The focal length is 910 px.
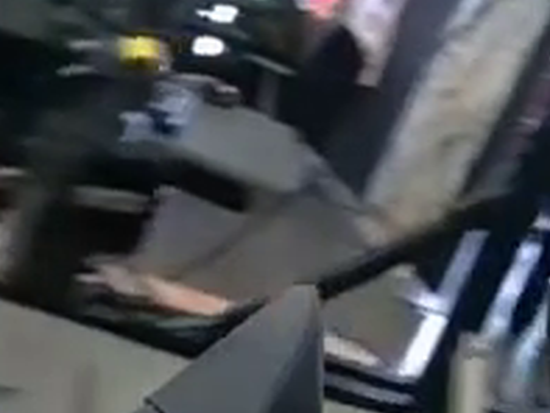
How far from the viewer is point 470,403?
80.4cm

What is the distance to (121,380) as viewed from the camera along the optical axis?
699 millimetres

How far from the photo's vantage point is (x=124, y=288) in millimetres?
825

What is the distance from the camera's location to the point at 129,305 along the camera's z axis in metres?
0.80

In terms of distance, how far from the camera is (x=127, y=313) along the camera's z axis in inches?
30.53

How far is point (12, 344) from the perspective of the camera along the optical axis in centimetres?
67.7

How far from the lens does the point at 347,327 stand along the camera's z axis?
972 mm
